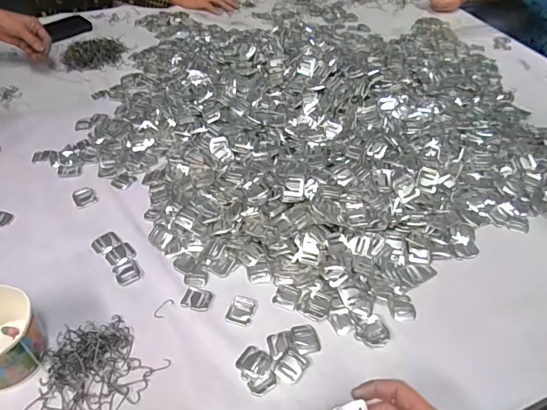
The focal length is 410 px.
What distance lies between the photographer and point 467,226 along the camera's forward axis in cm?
60.2

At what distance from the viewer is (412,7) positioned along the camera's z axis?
1.14 m

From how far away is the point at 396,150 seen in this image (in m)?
0.63

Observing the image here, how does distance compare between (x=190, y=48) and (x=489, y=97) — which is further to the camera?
(x=190, y=48)

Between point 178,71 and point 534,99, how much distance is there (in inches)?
28.95

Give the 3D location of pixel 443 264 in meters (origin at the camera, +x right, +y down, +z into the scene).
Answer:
(0.231, 0.081, 0.564)

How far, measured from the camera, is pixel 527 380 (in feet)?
1.49

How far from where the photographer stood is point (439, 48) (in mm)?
961

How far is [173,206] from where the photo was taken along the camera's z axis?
603 mm

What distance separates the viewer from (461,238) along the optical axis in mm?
588

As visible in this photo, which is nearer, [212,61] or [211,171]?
[211,171]

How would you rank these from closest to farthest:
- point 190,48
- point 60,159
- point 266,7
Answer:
point 60,159 < point 190,48 < point 266,7

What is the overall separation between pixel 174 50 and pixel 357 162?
0.57 m

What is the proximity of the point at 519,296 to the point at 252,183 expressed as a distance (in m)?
0.39

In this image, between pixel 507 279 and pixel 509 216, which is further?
pixel 509 216

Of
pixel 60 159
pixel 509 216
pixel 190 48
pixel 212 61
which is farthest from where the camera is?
pixel 190 48

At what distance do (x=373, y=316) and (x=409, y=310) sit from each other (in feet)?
0.17

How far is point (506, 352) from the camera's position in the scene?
480 millimetres

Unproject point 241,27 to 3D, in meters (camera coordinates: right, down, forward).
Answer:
(-0.081, -0.451, 1.050)

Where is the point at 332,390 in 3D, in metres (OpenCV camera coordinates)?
(0.064, 0.200, 0.447)

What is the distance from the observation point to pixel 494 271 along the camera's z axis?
56.4 cm

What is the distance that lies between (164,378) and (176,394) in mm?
22

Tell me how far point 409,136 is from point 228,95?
32.0 centimetres
